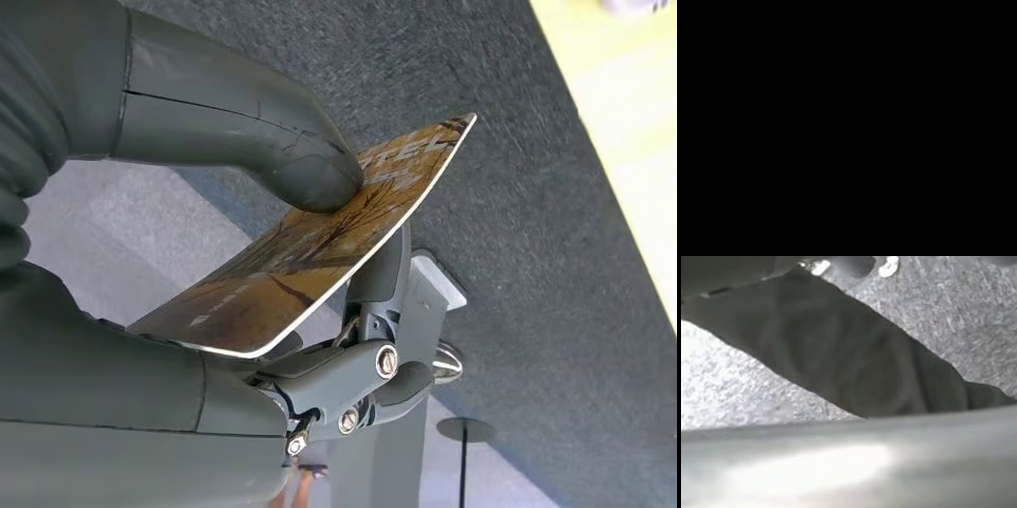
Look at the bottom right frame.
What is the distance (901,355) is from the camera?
54.0 centimetres

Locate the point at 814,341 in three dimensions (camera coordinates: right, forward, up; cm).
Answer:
(-3.3, 54.2, 4.2)

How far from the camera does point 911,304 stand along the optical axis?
746 millimetres

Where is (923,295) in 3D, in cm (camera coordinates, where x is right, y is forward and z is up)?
(11.1, 73.6, 12.6)

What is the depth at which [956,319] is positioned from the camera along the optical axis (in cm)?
68.0

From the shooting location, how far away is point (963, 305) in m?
0.679

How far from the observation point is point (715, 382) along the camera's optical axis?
1041mm

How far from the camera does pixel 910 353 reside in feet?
1.778

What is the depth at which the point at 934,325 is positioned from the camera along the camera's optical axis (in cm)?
70.1

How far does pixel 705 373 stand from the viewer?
107.1 centimetres

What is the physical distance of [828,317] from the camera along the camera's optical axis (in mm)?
545
